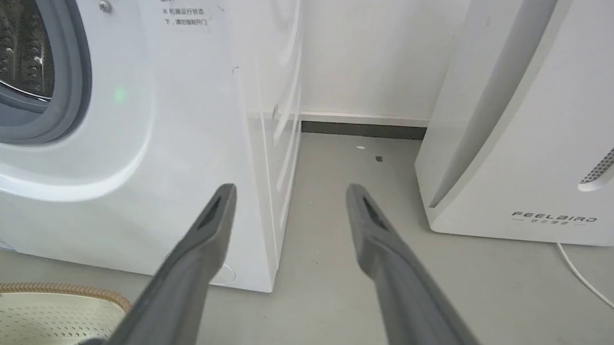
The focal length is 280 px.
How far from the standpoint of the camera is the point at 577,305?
0.503 meters

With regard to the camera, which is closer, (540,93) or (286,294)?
(540,93)

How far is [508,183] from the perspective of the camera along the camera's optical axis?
18.46 inches

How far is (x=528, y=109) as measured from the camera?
0.371 m

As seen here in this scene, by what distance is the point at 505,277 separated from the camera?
541mm

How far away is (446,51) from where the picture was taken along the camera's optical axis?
0.678m

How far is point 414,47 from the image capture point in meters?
0.682

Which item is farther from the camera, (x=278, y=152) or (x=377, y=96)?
(x=377, y=96)

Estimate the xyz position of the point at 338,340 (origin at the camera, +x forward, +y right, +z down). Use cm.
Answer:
(45.4, 5.1, 27.6)

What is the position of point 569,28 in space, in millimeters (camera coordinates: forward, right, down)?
(302, 277, -152)

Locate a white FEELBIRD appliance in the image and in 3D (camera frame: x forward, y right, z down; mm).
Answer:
(520, 145), at (412, 302, -38)

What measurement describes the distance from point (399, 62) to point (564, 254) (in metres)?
0.539

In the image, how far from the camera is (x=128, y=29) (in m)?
0.205

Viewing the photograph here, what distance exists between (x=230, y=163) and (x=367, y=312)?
38.1 centimetres

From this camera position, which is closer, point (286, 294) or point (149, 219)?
point (149, 219)

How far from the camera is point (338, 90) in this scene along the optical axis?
78.2cm

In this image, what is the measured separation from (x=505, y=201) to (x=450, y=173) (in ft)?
0.323

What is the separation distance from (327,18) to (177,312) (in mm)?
720
